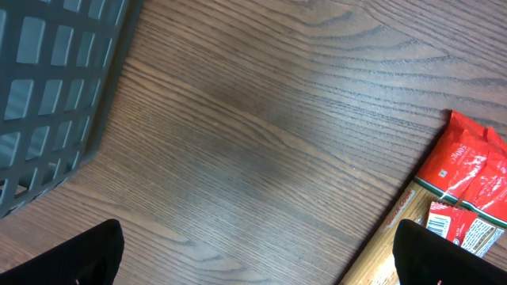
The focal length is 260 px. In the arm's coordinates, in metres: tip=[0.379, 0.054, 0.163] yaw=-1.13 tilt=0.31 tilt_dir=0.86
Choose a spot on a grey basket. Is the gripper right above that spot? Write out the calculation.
Grey basket: pixel (64, 47)
Spot straight below the gripper: (274, 147)
Error right in the image ≈ -0.136 m
Error up in the image ≈ 0.081 m
Image right, in the arm's axes = (cos(yaw), sin(yaw)) = (cos(-1.13), sin(-1.13)) = (0.427, -0.904)
Image up, in the arm's axes = (-sin(yaw), cos(yaw)) = (0.904, 0.427)
Move = error right × image right + error up × image up = -0.136 × (0.427, -0.904) + 0.081 × (0.904, 0.427) = (0.015, 0.158) m
Target = tip + move = (0.379, 0.054) + (0.015, 0.158) = (0.394, 0.212) m
Length of the move = √(0.015² + 0.158²) = 0.159 m
Lined up (within 0.02 m)? 0.159 ≥ 0.02, so no
